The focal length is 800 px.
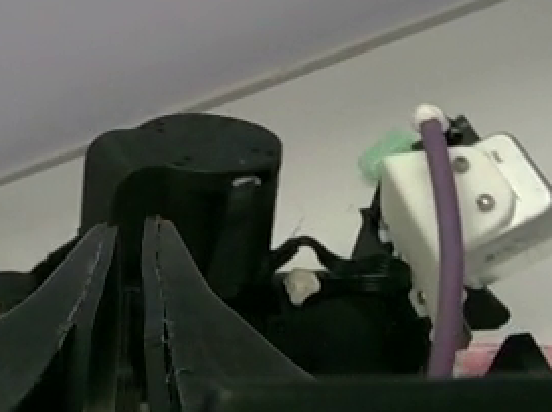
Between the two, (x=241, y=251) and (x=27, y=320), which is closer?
(x=27, y=320)

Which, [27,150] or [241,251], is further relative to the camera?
[27,150]

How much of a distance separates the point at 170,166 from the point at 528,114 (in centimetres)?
39.4

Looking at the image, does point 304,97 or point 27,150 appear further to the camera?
point 27,150

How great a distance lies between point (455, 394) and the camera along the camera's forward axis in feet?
0.118

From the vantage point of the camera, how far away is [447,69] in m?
0.663

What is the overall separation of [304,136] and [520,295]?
0.252 metres

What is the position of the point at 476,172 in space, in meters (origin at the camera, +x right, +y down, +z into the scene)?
(0.066, -0.012, 0.281)

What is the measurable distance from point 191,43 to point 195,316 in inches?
28.04

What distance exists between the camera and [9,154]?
92.1 centimetres

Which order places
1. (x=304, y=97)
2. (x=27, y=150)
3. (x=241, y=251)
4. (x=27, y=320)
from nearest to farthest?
(x=27, y=320), (x=241, y=251), (x=304, y=97), (x=27, y=150)

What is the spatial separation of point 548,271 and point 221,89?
42.2cm

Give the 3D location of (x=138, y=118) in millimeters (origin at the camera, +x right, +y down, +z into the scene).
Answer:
(-151, -96, 863)

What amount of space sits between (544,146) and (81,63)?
467mm

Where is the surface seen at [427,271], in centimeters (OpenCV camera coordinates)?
(5.2, 2.2, 29.3)

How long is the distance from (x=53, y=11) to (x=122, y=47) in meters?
0.078

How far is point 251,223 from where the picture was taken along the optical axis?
28.0cm

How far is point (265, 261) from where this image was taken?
296mm

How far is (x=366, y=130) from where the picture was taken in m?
0.658

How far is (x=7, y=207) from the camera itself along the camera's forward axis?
2.803ft

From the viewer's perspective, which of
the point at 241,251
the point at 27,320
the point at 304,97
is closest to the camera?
the point at 27,320

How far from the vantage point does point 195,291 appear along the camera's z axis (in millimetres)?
110

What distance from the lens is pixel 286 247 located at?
0.308 meters
